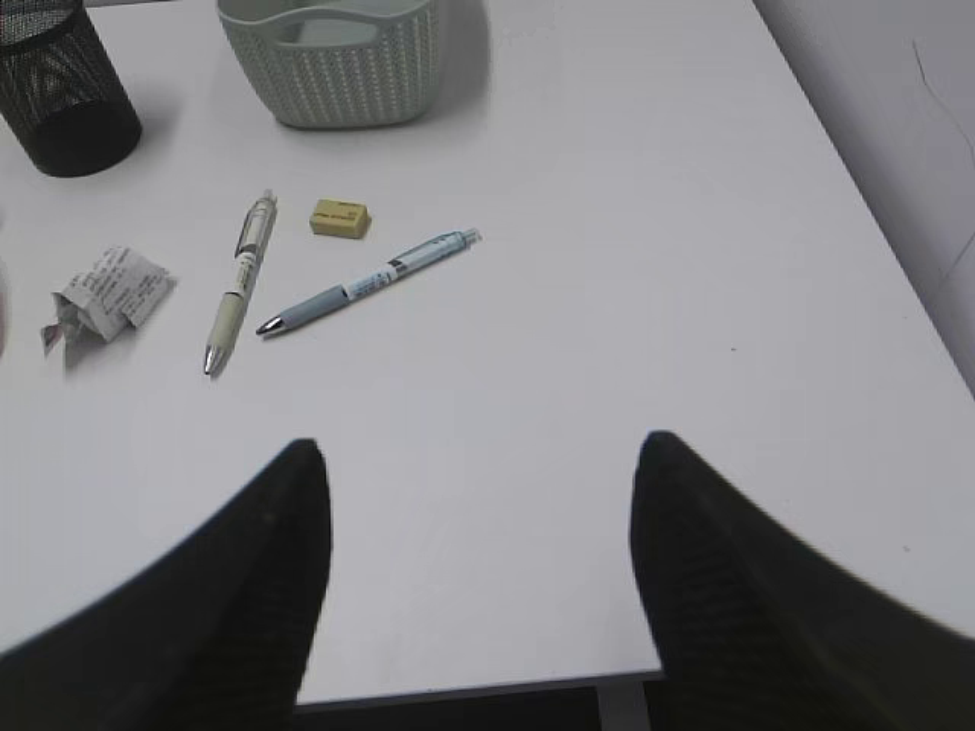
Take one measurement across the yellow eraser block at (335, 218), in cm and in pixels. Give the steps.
Actual size ≈ 3.5 cm
Edge pixels: (313, 215), (369, 223)
Size in the image = √((369 − 313)² + (223 − 215)²) = 57 px
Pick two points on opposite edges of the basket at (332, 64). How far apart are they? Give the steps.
Actual size ≈ 13.1 cm
Edge pixels: (239, 63), (439, 63)
Size in the image = 439 − 239 = 200 px
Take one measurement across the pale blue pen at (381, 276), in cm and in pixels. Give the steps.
Actual size ≈ 14.4 cm
Edge pixels: (259, 334), (477, 231)
Size in the image = √((477 − 259)² + (334 − 231)²) = 241 px
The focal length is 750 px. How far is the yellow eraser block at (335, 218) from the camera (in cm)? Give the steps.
Distance = focal length × actual size ÷ size in the image = 750 × 3.5 ÷ 57 = 46.1 cm
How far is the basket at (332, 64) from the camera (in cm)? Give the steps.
Distance = focal length × actual size ÷ size in the image = 750 × 13.1 ÷ 200 = 49.1 cm
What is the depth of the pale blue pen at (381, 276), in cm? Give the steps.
Distance = focal length × actual size ÷ size in the image = 750 × 14.4 ÷ 241 = 44.8 cm
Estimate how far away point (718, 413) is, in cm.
37.9
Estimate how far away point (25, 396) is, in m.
0.406
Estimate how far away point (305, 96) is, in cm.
50.6
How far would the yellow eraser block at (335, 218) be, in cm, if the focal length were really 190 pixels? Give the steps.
Distance = focal length × actual size ÷ size in the image = 190 × 3.5 ÷ 57 = 11.7 cm
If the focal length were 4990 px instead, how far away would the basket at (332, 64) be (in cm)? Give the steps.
Distance = focal length × actual size ÷ size in the image = 4990 × 13.1 ÷ 200 = 326.8 cm
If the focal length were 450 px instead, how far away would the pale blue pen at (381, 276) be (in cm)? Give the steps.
Distance = focal length × actual size ÷ size in the image = 450 × 14.4 ÷ 241 = 26.9 cm
